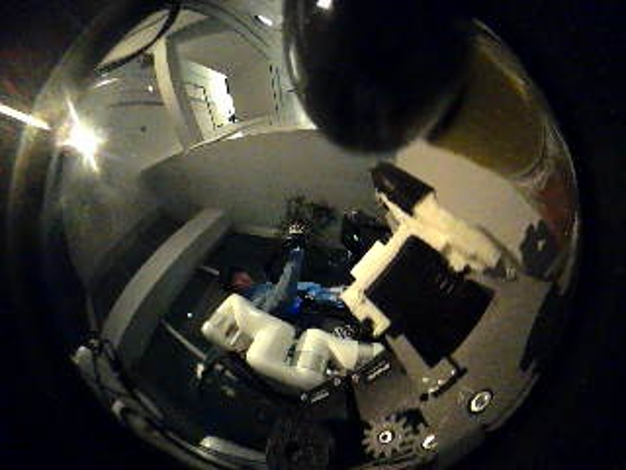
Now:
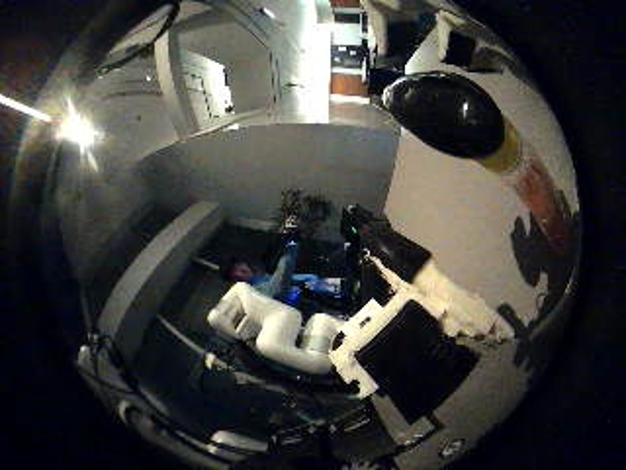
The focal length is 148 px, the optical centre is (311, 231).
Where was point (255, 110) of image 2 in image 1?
[257, 119]
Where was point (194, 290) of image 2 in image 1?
[200, 297]
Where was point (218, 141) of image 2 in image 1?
[222, 150]
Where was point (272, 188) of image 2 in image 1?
[277, 196]
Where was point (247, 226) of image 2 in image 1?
[252, 233]
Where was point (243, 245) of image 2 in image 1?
[249, 253]
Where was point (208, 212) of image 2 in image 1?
[213, 220]
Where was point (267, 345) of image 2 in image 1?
[257, 360]
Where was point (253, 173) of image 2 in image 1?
[257, 181]
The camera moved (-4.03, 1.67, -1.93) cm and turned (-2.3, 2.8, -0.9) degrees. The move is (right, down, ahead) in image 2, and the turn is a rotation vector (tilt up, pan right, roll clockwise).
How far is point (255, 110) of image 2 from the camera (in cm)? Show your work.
Same point in image 1: (257, 119)
Lens distortion: too large to triangulate
Depth ≈ 265.9 cm
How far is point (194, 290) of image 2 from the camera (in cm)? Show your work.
Same point in image 1: (200, 297)
Lens distortion: too large to triangulate
Depth ≈ 201.1 cm
